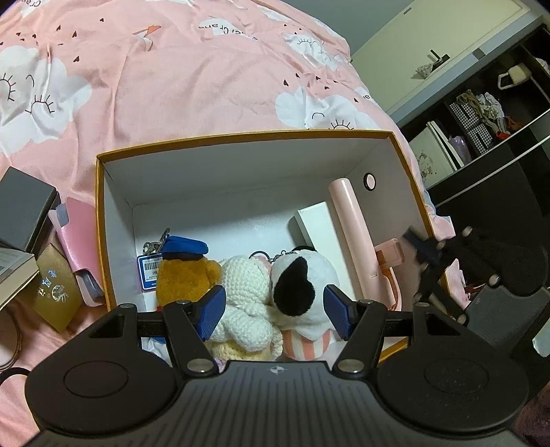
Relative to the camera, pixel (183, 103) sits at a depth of 0.298 m.
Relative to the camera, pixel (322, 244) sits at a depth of 0.297 m.
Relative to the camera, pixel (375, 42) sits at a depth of 1.914 m.
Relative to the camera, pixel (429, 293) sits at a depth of 0.184 m.
